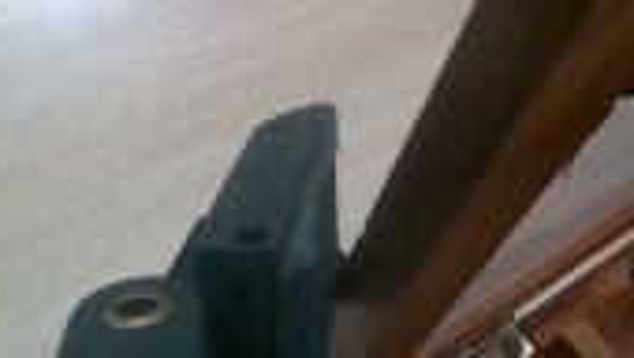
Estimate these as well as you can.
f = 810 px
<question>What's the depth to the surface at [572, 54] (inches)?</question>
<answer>2.2 inches</answer>
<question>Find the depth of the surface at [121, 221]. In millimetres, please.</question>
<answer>231 millimetres</answer>
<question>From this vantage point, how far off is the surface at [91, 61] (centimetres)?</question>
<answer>26.2 centimetres</answer>
